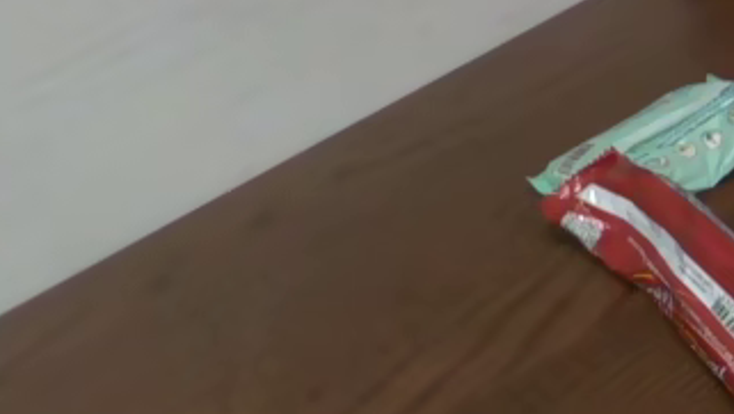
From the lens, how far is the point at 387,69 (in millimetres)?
625

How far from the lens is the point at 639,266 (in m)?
0.328

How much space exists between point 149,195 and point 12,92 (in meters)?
0.130

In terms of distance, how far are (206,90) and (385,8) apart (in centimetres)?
15.8

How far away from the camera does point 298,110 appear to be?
61.0 centimetres

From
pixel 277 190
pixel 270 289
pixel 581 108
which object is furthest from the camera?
pixel 277 190

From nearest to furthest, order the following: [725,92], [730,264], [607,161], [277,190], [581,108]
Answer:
[730,264], [607,161], [725,92], [581,108], [277,190]

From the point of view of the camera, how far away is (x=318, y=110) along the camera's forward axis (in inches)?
24.29

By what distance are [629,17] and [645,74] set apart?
0.109 meters

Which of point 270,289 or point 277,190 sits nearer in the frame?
point 270,289

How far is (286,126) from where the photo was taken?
24.09 inches

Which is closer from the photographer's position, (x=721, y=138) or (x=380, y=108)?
(x=721, y=138)

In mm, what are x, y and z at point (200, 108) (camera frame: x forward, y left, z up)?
(581, 133, 78)

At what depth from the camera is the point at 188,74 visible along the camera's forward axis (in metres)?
0.569

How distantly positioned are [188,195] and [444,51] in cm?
24.6

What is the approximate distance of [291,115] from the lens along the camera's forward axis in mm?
610

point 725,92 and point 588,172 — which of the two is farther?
point 725,92

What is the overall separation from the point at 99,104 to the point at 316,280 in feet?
0.775

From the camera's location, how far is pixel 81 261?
23.20 inches

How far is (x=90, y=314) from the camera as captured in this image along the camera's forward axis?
51.9 centimetres

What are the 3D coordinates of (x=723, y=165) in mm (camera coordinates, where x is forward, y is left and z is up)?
(386, -176, 20)

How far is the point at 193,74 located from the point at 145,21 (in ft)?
0.173

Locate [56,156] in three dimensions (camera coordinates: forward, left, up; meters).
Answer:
(0.554, 0.240, 0.039)
